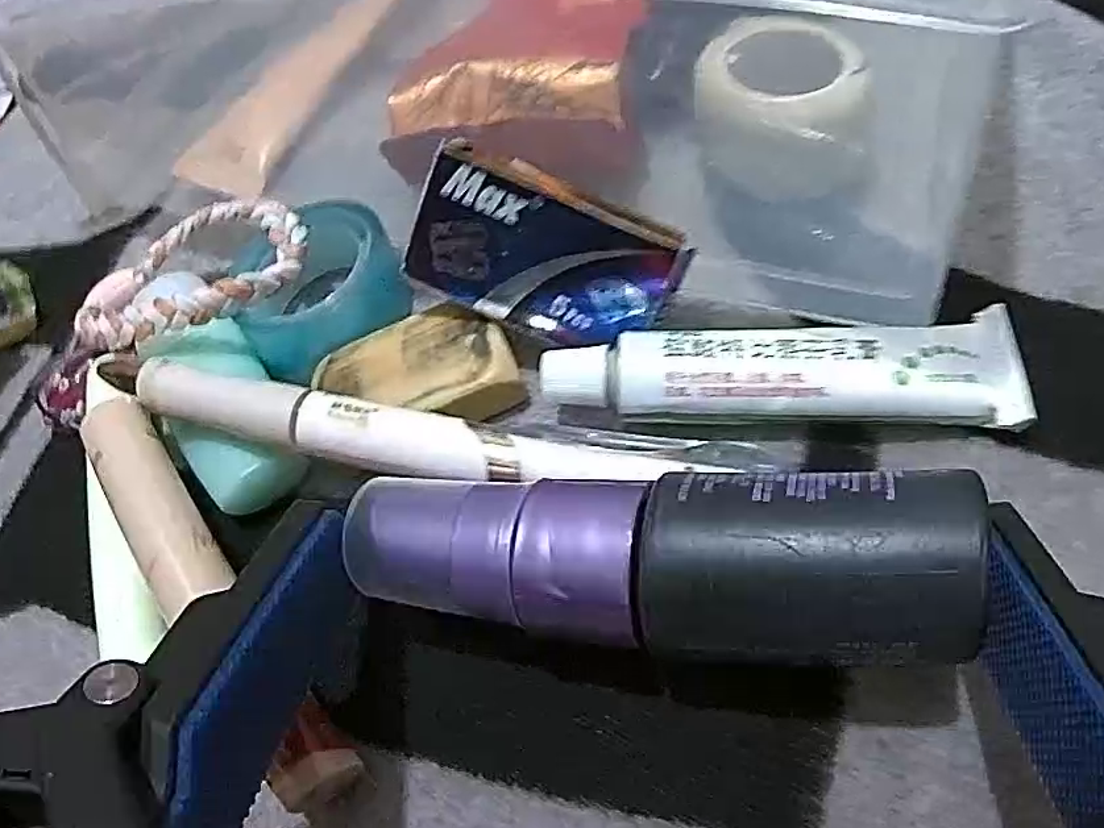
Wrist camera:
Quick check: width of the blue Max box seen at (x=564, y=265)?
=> Roughly 28 mm
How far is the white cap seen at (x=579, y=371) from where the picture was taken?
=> Roughly 136 mm
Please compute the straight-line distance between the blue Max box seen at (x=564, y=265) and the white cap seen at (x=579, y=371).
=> Roughly 20 mm
